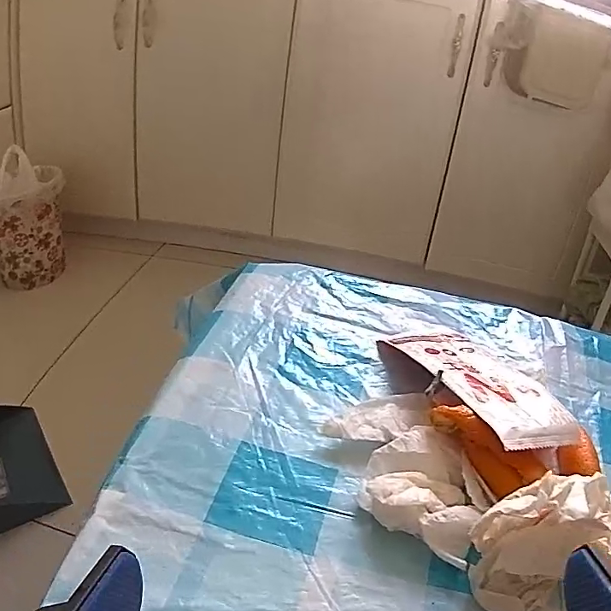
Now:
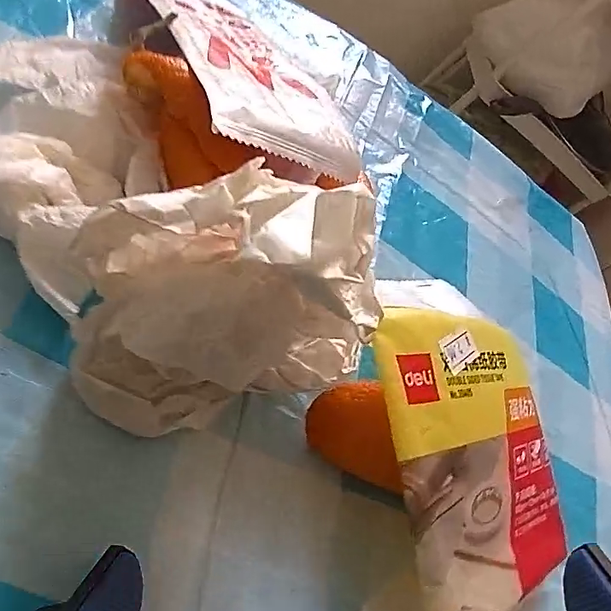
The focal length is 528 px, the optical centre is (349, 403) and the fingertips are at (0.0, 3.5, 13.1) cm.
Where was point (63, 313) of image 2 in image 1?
[458, 565]
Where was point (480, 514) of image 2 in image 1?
out of view
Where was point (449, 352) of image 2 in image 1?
out of view
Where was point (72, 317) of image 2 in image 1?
[464, 566]
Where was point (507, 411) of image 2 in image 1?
out of view
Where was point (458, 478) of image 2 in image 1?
out of view
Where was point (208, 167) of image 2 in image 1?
[504, 466]
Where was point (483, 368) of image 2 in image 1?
out of view
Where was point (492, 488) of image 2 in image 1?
out of view
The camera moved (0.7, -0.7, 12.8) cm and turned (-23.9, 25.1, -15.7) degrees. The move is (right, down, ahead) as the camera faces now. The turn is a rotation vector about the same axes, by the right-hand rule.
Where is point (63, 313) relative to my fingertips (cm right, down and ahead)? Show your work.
Same point in image 1: (458, 565)
Lens distortion: too large to triangulate
Depth ~ 11.6 cm
Right of the camera ~ -7.1 cm
Down from the camera ~ -2.3 cm
Offset = (right, down, depth) - fingertips = (-7.1, -2.3, 11.6) - (0.0, 3.5, 13.1) = (-7.1, -5.8, -1.5) cm
Between the fingers? no
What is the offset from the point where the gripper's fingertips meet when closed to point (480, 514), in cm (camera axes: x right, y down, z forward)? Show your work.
Same point in image 1: out of view, so can't triangulate
Depth ~ 16.2 cm
Right of the camera ~ 4.2 cm
Down from the camera ~ 3.5 cm
Offset = (right, down, depth) - fingertips = (4.2, 3.5, 16.2) - (0.0, 3.5, 13.1) = (4.2, 0.0, 3.1) cm
Between the fingers? no
